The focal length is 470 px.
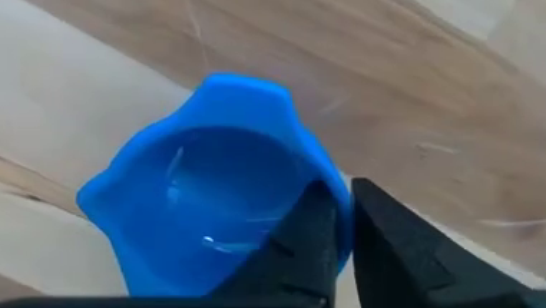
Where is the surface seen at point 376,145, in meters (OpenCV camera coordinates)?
(0.026, -0.002, 0.113)

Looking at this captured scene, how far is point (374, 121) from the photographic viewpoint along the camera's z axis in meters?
0.11

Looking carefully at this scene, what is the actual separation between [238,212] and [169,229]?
0.02m

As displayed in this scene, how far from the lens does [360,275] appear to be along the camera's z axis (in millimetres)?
92

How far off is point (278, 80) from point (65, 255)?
0.09 metres

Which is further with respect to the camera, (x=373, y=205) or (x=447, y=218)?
(x=447, y=218)

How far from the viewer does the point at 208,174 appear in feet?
0.38

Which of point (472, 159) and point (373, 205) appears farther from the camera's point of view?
point (472, 159)

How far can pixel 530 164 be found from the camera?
11.2 cm

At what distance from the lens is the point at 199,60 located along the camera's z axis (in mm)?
106

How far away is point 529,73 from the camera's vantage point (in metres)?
0.10

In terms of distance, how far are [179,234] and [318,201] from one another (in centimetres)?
4.3

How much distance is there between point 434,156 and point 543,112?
0.089ft

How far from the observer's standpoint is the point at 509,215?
0.12 metres

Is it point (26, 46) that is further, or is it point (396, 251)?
point (26, 46)

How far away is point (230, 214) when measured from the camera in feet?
0.40

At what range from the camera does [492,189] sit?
11.7cm

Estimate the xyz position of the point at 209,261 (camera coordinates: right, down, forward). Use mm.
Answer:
(-15, 26, 117)

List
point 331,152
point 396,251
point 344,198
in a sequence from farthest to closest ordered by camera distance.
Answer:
point 331,152 → point 344,198 → point 396,251

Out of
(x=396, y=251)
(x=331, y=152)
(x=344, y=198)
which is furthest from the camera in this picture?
(x=331, y=152)

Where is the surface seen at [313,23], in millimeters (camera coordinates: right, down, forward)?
(9, -28, 99)

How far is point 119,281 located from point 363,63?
0.10 m

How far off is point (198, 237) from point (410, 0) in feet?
0.25
